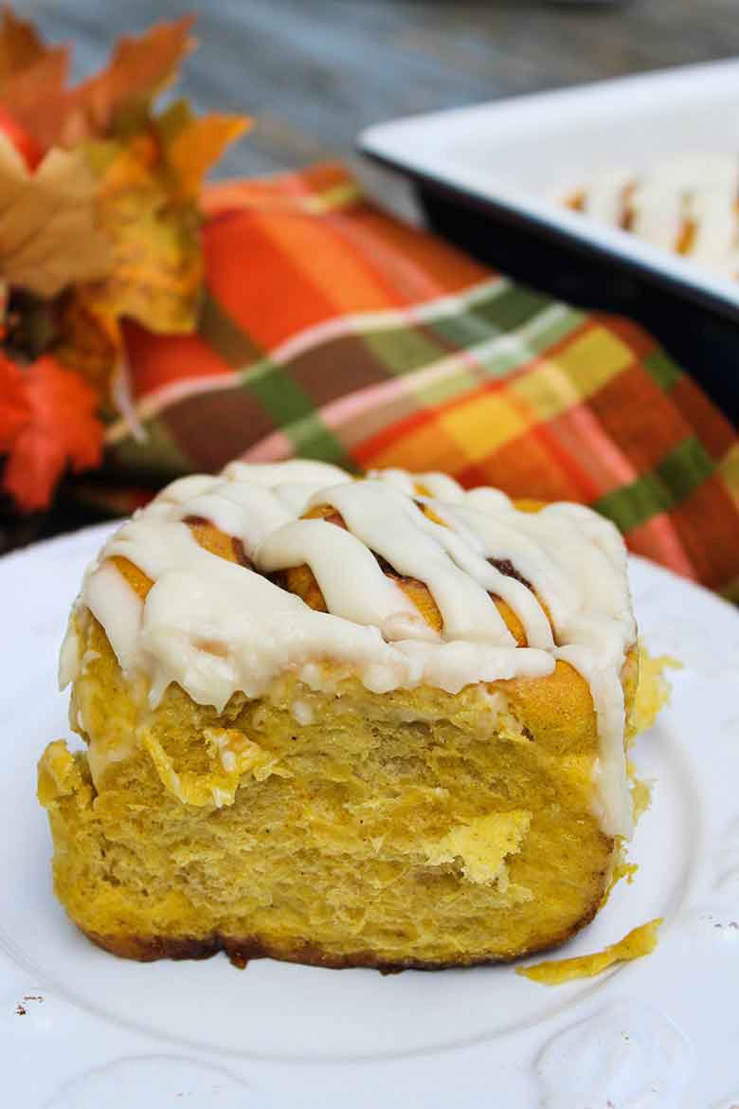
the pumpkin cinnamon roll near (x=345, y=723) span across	7.6 centimeters
